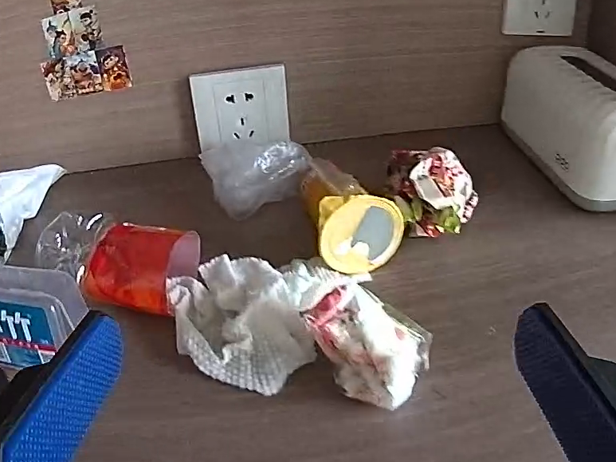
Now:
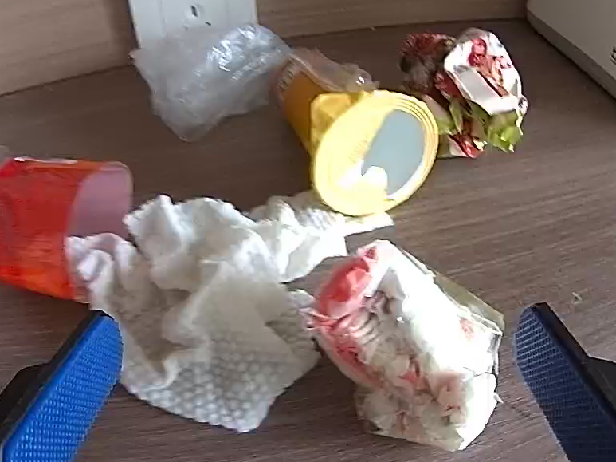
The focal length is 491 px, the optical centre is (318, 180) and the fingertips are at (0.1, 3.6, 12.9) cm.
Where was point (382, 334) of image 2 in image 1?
[348, 332]
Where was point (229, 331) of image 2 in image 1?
[263, 333]
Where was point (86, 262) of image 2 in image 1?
[173, 293]
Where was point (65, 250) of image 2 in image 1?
[164, 284]
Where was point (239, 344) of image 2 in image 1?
[269, 341]
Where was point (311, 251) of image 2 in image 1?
[316, 292]
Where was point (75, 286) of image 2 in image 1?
[167, 306]
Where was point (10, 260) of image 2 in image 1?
[124, 287]
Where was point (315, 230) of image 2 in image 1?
[319, 280]
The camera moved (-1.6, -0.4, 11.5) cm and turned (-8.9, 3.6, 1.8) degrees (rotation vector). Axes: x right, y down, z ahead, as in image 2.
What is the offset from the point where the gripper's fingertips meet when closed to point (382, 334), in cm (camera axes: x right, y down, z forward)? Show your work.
Match in image 1: (348, 332)
Lens distortion: small
Corrected for the turn = (348, 332) rotated by (8.9, -3.6, -1.8) degrees = (320, 251)
Shift in y = 251 − 334 = -83 px
Pixels from centre = 251 − 180 = 71 px
Depth = (focal length × move down − pixels from centre × move ahead) ÷ shift = (491 × (-0.4) − 71 × 11.5) ÷ (-83) = (-196.4 − 816.5) ÷ (-83) = -1012.9 ÷ (-83) = 12.2 cm
Right of the camera ≈ 1.6 cm
Down from the camera ≈ 4.0 cm
Offset = (right, down, depth) − fingertips = (1.6, 4.0, 12.2) − (0.1, 3.6, 12.9) = (1.5, 0.4, -0.7) cm
Between the fingers? yes
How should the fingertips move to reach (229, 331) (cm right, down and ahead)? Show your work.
Match in image 1: (263, 333)
Lens distortion: small
Corrected for the turn = (263, 333) rotated by (8.9, -3.6, -1.8) degrees = (238, 256)
Shift in y = 256 − 331 = -75 px
Pixels from centre = 256 − 180 = 76 px
Depth = (focal length × move down − pixels from centre × move ahead) ÷ shift = (491 × (-0.4) − 76 × 11.5) ÷ (-75) = (-196.4 − 874) ÷ (-75) = -1070.4 ÷ (-75) = 14.3 cm
Right of the camera ≈ -2.7 cm
Down from the camera ≈ 4.6 cm
Offset = (right, down, depth) − fingertips = (-2.7, 4.6, 14.3) − (0.1, 3.6, 12.9) = (-2.8, 1.0, 1.4) cm
Between the fingers? maybe
